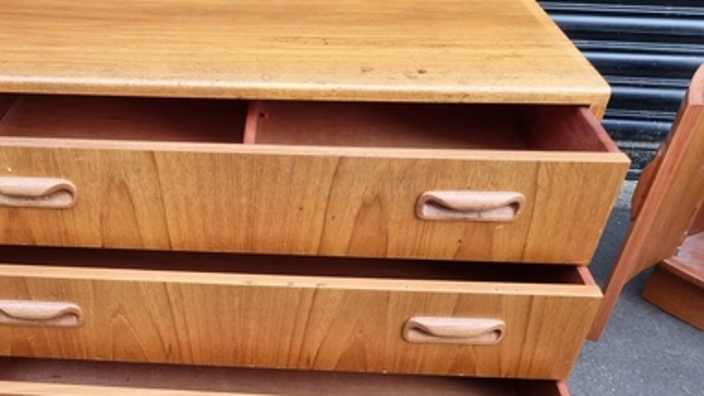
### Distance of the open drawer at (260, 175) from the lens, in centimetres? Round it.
I'd estimate 99cm.

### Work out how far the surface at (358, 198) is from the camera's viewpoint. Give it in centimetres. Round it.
That's 100cm.

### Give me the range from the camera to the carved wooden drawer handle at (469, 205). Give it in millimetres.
About 996mm.

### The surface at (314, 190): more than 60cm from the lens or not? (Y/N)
Y

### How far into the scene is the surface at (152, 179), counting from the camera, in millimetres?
1006mm, roughly.

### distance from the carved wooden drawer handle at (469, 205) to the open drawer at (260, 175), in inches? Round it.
approx 9in

